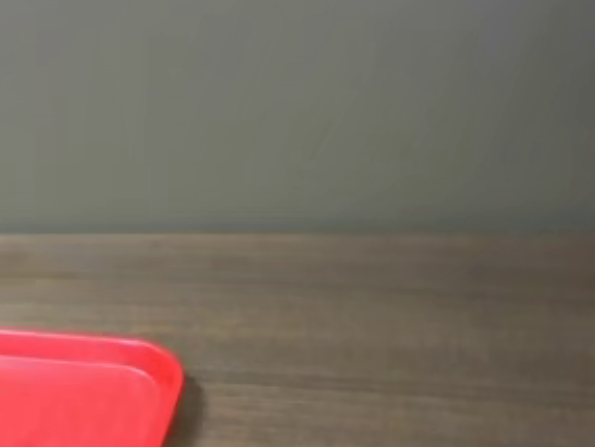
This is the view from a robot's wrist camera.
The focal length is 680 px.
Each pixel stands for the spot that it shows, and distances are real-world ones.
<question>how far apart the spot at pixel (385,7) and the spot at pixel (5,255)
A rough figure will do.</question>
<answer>39cm.</answer>
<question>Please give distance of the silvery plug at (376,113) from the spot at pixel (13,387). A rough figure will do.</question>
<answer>Not in frame.</answer>
